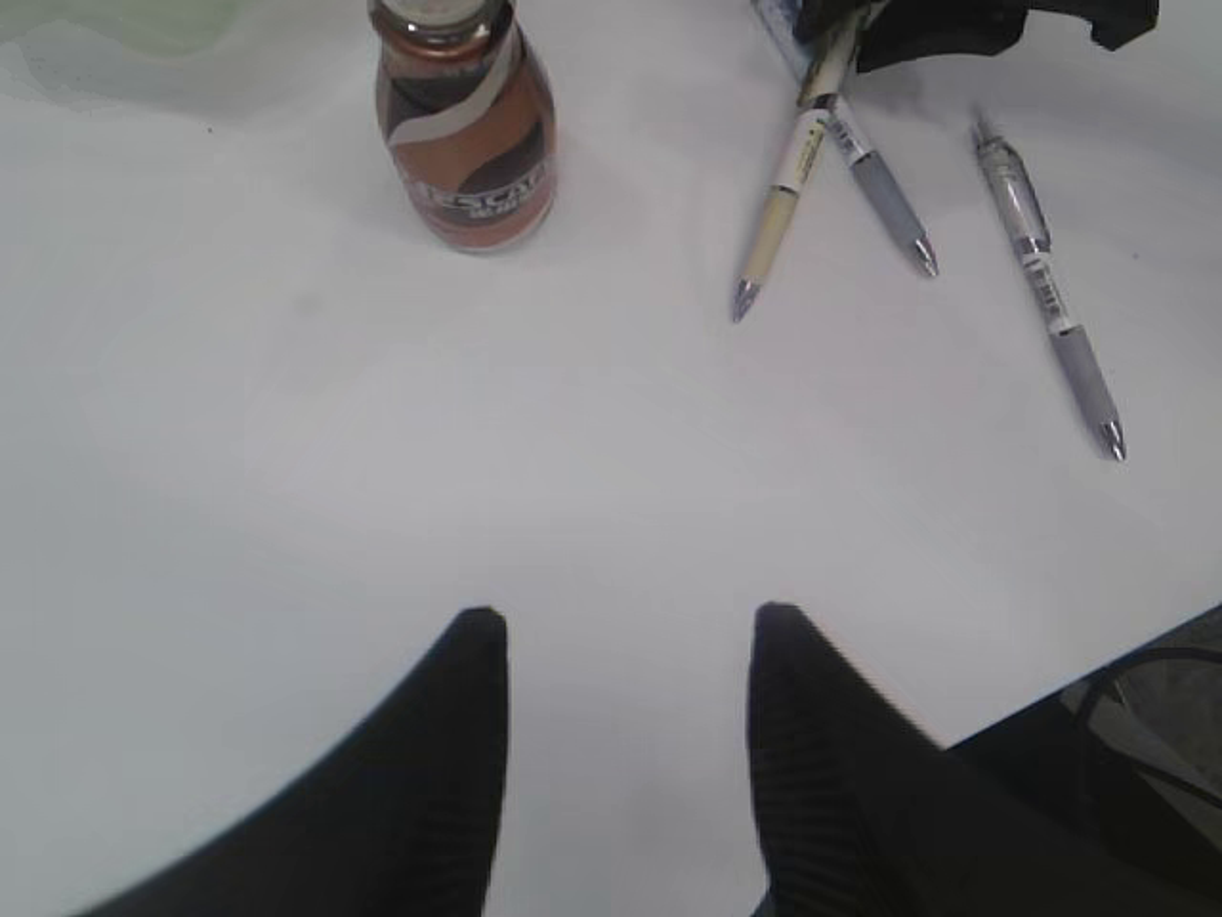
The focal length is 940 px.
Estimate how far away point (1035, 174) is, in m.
0.393
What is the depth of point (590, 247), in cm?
38.0
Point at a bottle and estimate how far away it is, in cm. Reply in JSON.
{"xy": [464, 94], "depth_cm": 26.6}
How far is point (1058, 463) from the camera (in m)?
0.379
